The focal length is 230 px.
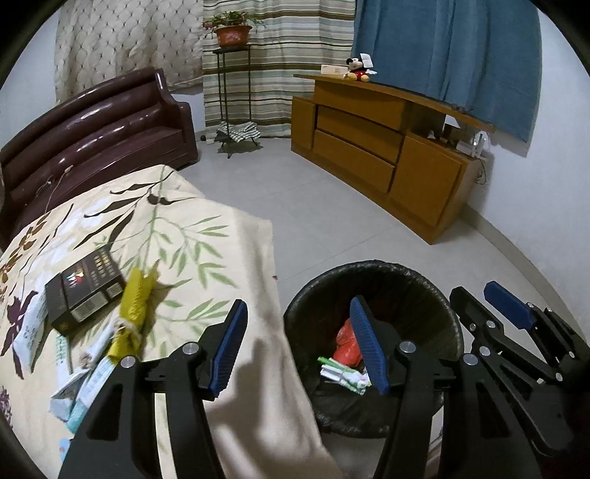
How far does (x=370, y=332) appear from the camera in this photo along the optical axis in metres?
0.085

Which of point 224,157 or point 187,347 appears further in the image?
point 224,157

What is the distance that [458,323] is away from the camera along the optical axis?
0.243 meters

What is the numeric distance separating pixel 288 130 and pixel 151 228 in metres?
2.139

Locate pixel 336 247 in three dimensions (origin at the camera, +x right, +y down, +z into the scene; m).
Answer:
(0.182, -0.003, 1.057)

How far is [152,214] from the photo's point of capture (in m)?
0.235

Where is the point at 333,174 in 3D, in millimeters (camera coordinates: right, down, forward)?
(249, -522, 1545)

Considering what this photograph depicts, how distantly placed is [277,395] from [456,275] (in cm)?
115.9

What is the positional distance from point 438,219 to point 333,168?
81.2 cm

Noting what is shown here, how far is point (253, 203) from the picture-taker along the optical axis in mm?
1283

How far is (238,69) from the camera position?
145.6 centimetres

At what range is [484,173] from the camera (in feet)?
3.089

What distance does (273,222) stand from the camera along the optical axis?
46.08 inches

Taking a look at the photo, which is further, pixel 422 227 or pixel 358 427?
pixel 422 227

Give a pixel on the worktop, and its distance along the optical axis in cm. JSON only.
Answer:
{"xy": [207, 236], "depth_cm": 20.4}

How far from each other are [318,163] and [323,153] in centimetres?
11.6

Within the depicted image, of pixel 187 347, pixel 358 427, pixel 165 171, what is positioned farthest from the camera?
pixel 165 171

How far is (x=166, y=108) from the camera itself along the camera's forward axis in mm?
1431
